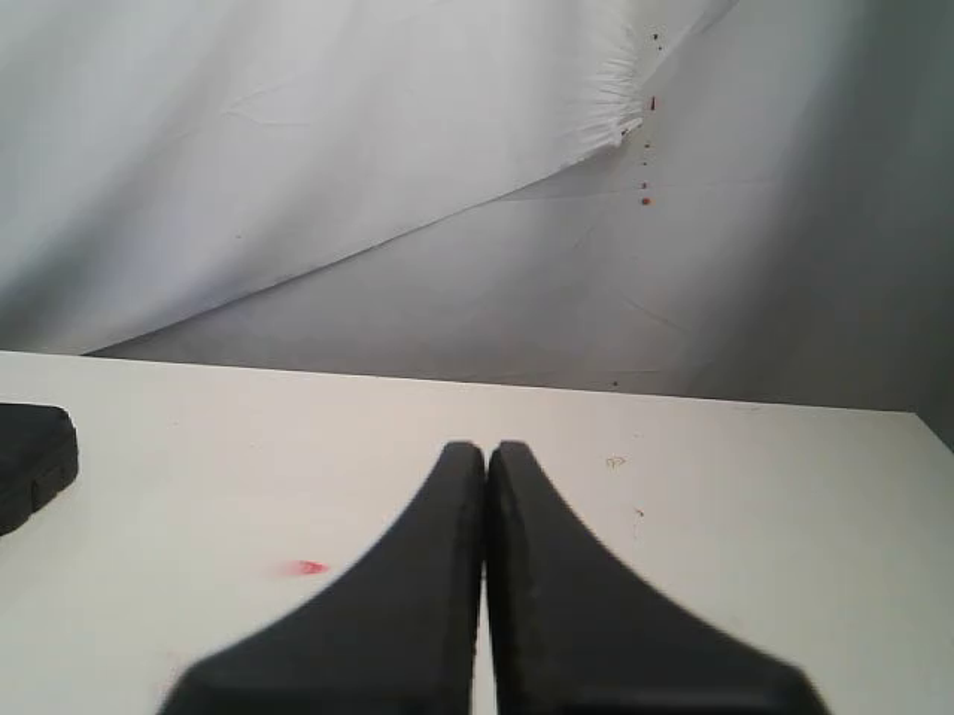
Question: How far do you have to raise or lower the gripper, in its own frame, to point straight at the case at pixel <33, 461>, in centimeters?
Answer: down: 16.8 cm

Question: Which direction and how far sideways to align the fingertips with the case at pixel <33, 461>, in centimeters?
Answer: left: 27.7 cm

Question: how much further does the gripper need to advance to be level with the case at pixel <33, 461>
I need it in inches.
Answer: 12.3 in

